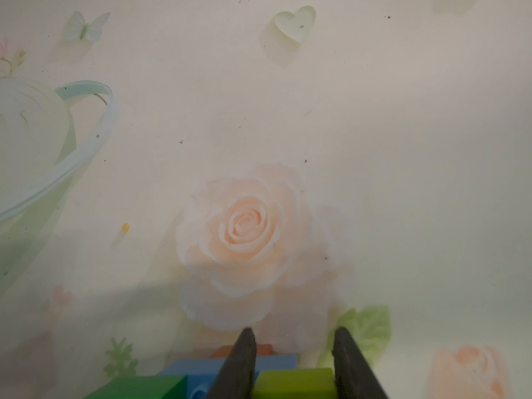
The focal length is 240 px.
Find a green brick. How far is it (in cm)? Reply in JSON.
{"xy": [282, 386], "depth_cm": 7.6}
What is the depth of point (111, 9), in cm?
22.3
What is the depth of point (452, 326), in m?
0.133
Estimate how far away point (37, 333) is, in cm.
15.9
